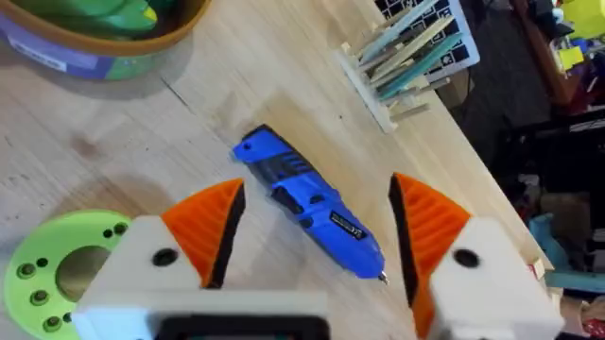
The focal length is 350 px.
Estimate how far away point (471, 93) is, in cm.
227.2
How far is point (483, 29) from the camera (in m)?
2.519
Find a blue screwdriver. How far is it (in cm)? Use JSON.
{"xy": [307, 204], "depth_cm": 32.5}
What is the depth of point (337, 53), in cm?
42.4
